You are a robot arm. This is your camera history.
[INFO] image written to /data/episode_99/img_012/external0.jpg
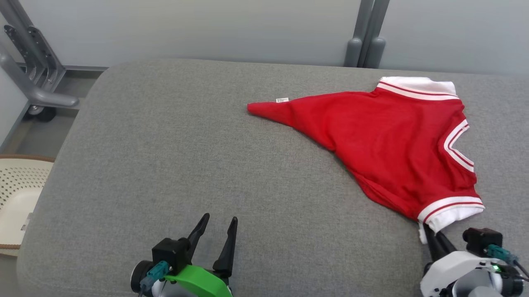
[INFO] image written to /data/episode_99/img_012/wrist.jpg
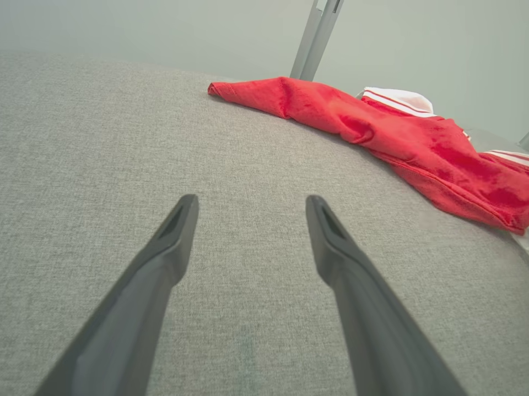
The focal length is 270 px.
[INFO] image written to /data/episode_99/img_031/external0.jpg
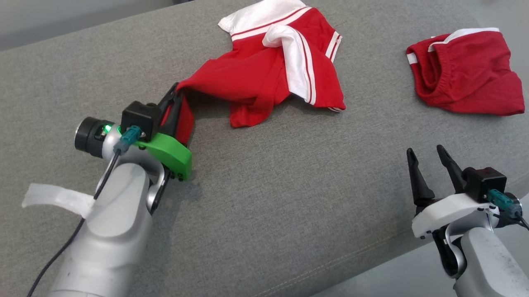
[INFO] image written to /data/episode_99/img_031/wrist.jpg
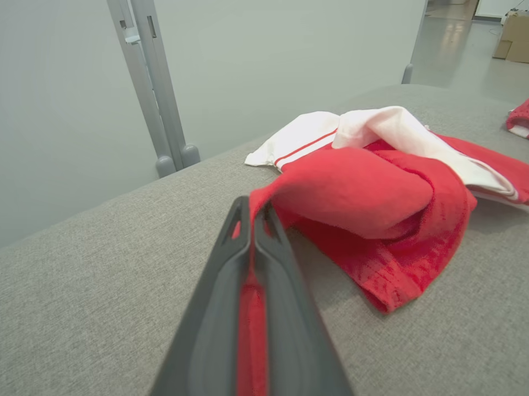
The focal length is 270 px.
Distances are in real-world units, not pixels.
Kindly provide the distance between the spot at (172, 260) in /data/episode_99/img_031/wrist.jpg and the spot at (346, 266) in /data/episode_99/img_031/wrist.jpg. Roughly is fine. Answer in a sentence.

distance from the spot at (172, 260) in /data/episode_99/img_031/wrist.jpg to the spot at (346, 266) in /data/episode_99/img_031/wrist.jpg is roughly 126 millimeters

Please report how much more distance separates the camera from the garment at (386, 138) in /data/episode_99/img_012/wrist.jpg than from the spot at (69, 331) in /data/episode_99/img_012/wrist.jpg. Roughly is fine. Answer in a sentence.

From the viewpoint, the garment at (386, 138) in /data/episode_99/img_012/wrist.jpg is farther than the spot at (69, 331) in /data/episode_99/img_012/wrist.jpg by approximately 178 millimeters.

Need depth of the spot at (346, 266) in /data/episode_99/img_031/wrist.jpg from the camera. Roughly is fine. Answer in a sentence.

From where the picture was taken, the spot at (346, 266) in /data/episode_99/img_031/wrist.jpg is about 188 millimeters away.

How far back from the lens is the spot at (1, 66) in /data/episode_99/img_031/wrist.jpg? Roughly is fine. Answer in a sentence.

The z-distance from the camera to the spot at (1, 66) in /data/episode_99/img_031/wrist.jpg is 338 millimeters.

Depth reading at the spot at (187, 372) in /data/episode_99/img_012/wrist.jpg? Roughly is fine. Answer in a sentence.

Measured from the camera, the spot at (187, 372) in /data/episode_99/img_012/wrist.jpg is 136 millimeters away.

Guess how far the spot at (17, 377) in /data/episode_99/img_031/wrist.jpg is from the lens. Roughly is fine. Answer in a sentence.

Seen from the camera, the spot at (17, 377) in /data/episode_99/img_031/wrist.jpg lies at a depth of 138 millimeters.

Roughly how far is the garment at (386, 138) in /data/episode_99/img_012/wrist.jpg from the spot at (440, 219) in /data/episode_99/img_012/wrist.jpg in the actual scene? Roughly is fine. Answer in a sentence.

The distance of the garment at (386, 138) in /data/episode_99/img_012/wrist.jpg from the spot at (440, 219) in /data/episode_99/img_012/wrist.jpg is about 101 millimeters.

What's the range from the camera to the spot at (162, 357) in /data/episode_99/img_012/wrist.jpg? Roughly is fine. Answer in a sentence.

The image puts the spot at (162, 357) in /data/episode_99/img_012/wrist.jpg at a depth of 135 millimeters.

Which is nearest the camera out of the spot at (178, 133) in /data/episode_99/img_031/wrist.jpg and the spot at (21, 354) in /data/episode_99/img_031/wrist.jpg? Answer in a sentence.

Of the spot at (178, 133) in /data/episode_99/img_031/wrist.jpg and the spot at (21, 354) in /data/episode_99/img_031/wrist.jpg, the lower depth value goes to the spot at (21, 354) in /data/episode_99/img_031/wrist.jpg.

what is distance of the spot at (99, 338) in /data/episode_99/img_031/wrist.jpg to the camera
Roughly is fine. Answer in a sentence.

In camera coordinates, the spot at (99, 338) in /data/episode_99/img_031/wrist.jpg has a depth of 156 millimeters.

